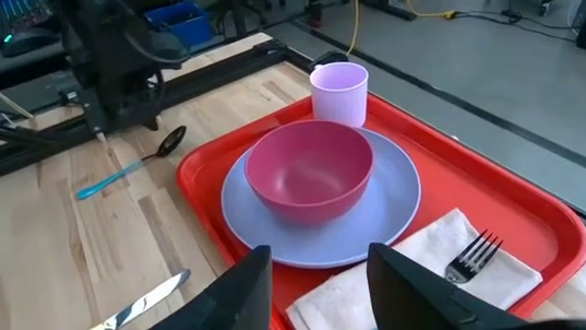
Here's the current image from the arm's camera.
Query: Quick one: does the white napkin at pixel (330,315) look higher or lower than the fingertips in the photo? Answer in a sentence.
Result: The white napkin at pixel (330,315) is lower in the photo.
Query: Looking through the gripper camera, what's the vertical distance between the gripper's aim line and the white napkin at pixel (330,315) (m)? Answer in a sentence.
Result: Go 0.180 m down.
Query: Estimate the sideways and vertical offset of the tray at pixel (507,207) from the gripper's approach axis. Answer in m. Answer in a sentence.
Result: The gripper should go 0.265 m right and 0.108 m down.
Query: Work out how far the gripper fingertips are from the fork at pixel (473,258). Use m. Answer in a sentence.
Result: It's 0.339 m.
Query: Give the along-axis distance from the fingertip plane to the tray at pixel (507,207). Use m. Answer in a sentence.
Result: The tray is 0.304 m ahead.
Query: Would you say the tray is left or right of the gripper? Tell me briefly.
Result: My answer: right.
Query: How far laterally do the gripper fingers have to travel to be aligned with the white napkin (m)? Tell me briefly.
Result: About 0.036 m right, I think.
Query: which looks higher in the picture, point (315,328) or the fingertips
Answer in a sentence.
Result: The fingertips are higher in the picture.
